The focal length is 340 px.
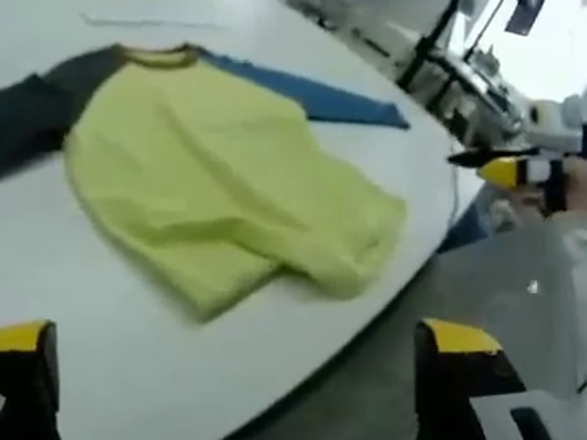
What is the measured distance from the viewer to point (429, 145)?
672 mm

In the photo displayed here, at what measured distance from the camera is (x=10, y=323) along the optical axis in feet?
0.50

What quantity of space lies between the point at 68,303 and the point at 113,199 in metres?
0.10

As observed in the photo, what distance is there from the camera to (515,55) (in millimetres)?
2710

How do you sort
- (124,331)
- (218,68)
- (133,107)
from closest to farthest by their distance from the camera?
(124,331) < (133,107) < (218,68)

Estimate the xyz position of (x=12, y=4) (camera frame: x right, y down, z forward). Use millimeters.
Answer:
(-486, -377, 357)

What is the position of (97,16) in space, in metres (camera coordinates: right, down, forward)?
(-0.324, -0.343, 0.435)

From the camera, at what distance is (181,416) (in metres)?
0.18

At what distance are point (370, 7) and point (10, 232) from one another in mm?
5291

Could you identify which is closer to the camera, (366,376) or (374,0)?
(366,376)

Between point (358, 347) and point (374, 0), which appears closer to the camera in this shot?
point (358, 347)

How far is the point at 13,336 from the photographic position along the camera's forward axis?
7.1 cm

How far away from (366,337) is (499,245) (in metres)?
0.20

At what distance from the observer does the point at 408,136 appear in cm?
64.5

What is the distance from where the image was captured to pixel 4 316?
15.3 cm

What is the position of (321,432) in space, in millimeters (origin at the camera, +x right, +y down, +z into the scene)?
(30, 171, 237)

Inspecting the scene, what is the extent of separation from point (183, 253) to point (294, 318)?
102mm

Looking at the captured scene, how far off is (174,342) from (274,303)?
0.287 feet

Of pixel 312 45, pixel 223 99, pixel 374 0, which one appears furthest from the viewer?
pixel 374 0

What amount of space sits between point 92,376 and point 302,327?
16.0 centimetres

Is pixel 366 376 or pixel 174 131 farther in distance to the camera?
pixel 174 131

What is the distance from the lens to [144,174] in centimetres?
27.4

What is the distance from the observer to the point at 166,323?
0.21 meters
